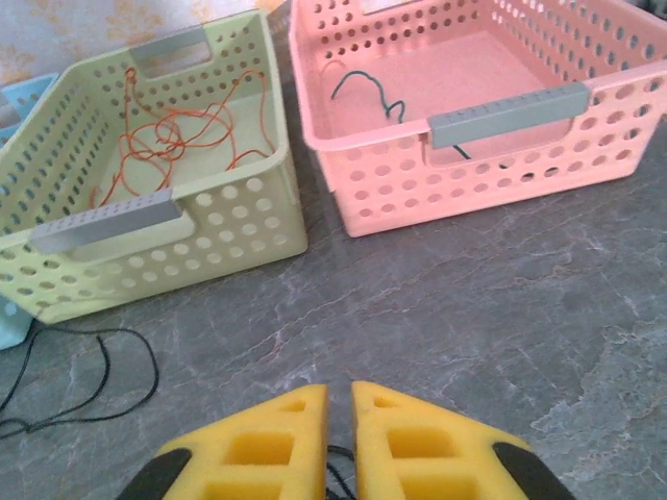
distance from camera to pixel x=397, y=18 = 0.43 m
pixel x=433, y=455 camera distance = 0.07 m
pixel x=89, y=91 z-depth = 0.42 m
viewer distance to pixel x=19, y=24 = 0.40 m
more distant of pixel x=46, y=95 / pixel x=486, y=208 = pixel x=46, y=95
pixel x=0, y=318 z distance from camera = 0.26 m
